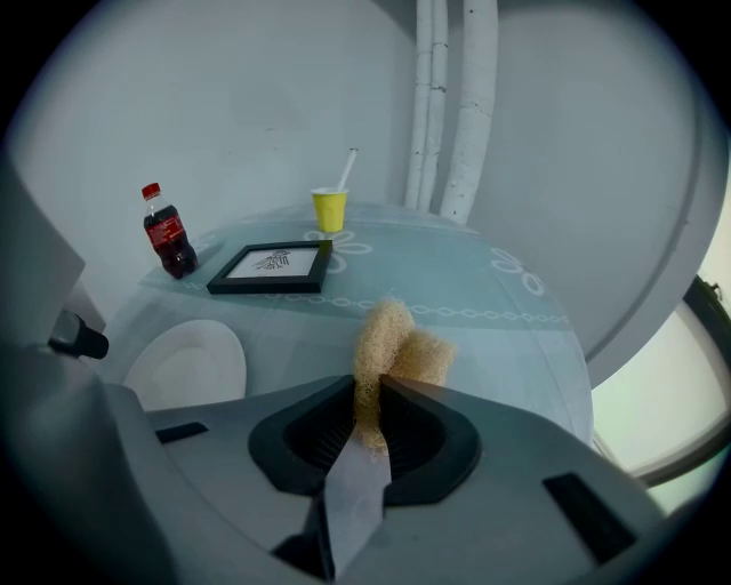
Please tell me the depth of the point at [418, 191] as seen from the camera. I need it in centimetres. 51.7 cm
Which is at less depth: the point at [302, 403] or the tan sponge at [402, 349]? the point at [302, 403]
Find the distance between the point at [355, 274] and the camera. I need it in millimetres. 218 mm
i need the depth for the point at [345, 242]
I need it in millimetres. 290 mm
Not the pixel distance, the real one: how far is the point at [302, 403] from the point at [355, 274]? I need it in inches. 6.6 in
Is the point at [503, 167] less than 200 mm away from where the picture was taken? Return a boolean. false
